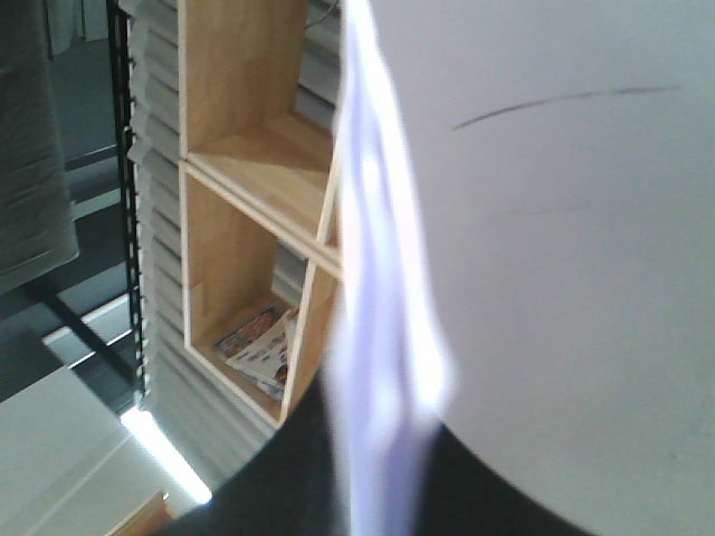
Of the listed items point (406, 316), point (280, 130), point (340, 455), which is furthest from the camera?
point (280, 130)

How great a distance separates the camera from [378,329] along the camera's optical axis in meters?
0.098

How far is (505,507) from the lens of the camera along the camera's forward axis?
0.221ft

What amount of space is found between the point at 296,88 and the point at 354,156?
1028 millimetres

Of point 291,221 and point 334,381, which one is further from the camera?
point 291,221

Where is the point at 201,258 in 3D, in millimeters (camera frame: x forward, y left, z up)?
(1049, 293, -19)

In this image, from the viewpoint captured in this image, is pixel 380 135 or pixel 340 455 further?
pixel 380 135

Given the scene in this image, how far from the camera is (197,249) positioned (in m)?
1.025

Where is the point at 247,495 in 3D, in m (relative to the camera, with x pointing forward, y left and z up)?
(0.069, 0.014, -0.031)

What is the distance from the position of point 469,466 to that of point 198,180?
0.921m

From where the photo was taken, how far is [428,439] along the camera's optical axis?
8.1 centimetres

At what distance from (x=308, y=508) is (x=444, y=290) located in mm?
200

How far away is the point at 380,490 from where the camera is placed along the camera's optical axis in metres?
0.074

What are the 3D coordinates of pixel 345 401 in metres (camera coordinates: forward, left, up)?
(0.084, 0.002, -0.023)

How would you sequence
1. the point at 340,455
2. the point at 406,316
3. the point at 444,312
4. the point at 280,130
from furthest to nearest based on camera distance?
the point at 280,130 → the point at 444,312 → the point at 406,316 → the point at 340,455

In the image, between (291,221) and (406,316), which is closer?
(406,316)

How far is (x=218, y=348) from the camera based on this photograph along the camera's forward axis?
1.206 m

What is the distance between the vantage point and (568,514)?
0.235 m

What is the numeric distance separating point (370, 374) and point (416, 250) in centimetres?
14.0

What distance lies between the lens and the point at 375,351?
0.307 feet

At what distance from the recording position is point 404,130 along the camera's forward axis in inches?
8.72

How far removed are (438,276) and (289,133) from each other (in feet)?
2.703

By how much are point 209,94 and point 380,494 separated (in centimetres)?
91.7
